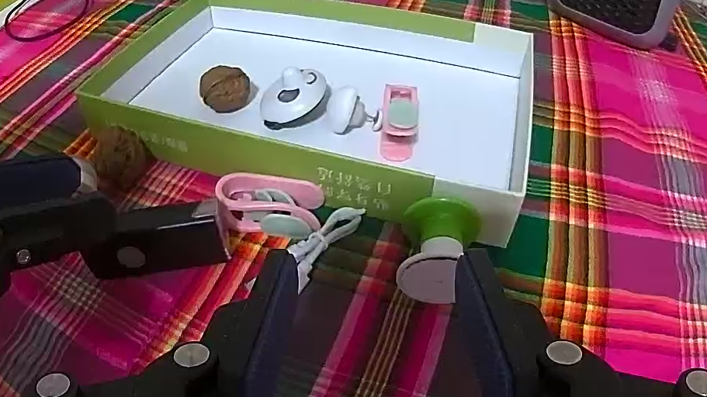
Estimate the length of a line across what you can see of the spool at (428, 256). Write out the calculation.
Real span ≈ 4.3 cm
Opposite edges: (413, 299), (450, 198)
Span in the image = √((450 − 413)² + (299 − 198)²) = 108 px
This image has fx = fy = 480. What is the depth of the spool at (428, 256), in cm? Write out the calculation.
Depth = focal length × real span ÷ span in the image = 480 × 4.3 ÷ 108 = 19.1 cm
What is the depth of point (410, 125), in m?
0.239
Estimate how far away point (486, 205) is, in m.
0.192
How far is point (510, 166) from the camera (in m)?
0.247
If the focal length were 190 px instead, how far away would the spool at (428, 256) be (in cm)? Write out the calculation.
Depth = focal length × real span ÷ span in the image = 190 × 4.3 ÷ 108 = 7.6 cm
